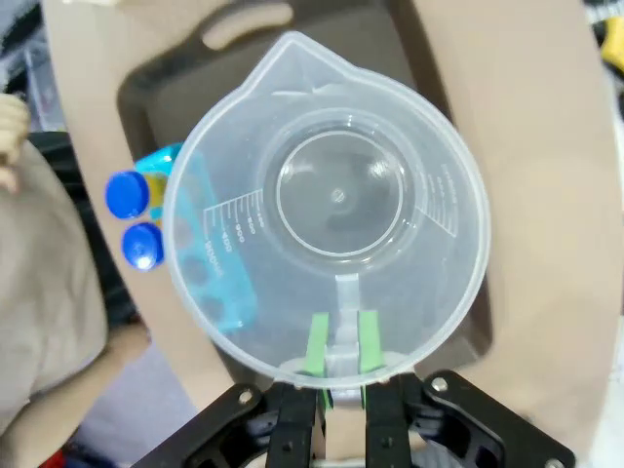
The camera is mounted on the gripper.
From where the camera stands, is point (410, 57) or the blue rack seen at (216, 293) closer?

the blue rack seen at (216, 293)

From where the camera stands, is point (528, 44) or point (546, 234) closer?

point (528, 44)

From where the camera stands, is point (583, 73) or point (360, 438) closer?

point (583, 73)

From where the camera stands, is point (213, 54) or point (274, 339) closer?

point (274, 339)

How distant is point (213, 54) from the blue rack seen at (216, 293), in metres?

approx. 0.267 meters

Can you estimate how far point (360, 438) is from point (546, 234), in metres?

approx. 0.348 meters

